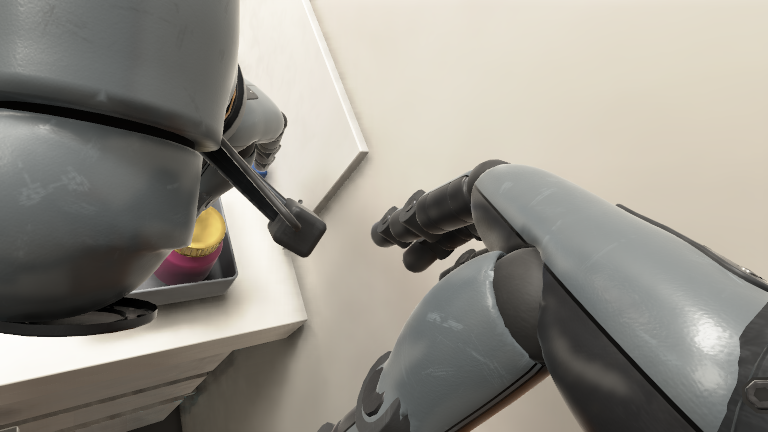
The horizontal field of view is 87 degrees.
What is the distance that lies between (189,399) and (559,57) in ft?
3.80

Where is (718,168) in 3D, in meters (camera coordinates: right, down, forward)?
(0.156, -0.022, 0.188)

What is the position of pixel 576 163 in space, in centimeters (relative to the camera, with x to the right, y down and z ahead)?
(11.5, -3.1, 24.0)

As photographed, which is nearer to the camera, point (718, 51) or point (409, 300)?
point (718, 51)

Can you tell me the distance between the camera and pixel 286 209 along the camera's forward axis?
0.16 metres

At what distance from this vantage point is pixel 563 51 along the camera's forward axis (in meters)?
0.24

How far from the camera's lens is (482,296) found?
8.4cm

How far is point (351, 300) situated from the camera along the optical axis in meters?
0.43

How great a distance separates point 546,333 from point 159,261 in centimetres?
11.7

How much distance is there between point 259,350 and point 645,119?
615mm

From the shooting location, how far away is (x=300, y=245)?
0.552 feet

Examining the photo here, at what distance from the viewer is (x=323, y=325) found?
1.589 feet

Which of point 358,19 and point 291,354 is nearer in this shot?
point 358,19

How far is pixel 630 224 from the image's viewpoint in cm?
7.7

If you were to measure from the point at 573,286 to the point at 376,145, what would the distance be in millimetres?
334

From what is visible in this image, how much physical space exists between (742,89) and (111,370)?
539 mm

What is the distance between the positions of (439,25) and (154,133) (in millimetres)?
266

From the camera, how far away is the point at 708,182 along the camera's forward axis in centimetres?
19.1

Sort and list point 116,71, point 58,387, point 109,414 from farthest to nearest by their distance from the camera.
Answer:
point 109,414 > point 58,387 > point 116,71

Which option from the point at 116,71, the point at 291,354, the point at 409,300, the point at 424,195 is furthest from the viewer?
the point at 291,354

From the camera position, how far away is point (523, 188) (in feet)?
0.34

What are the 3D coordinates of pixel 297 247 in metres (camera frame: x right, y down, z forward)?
(-0.036, 0.013, 0.168)

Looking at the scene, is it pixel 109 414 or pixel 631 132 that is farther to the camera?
pixel 109 414
